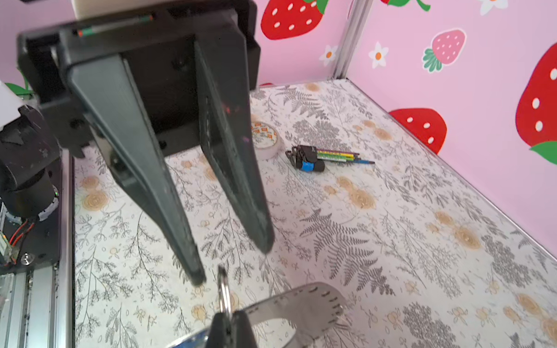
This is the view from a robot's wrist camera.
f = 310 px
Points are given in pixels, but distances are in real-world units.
Input: Quick check: how far is point (480, 246) from point (69, 136)?
Output: The distance is about 24.3in.
Input: Find the distance between point (152, 147) and point (399, 81).
Output: Estimated: 31.8in.
Input: How far into the scene is point (399, 81), counting from the camera?
Output: I'd say 31.7in.
Input: Distance of point (152, 147) from the lens?
Output: Depth: 3.9in.
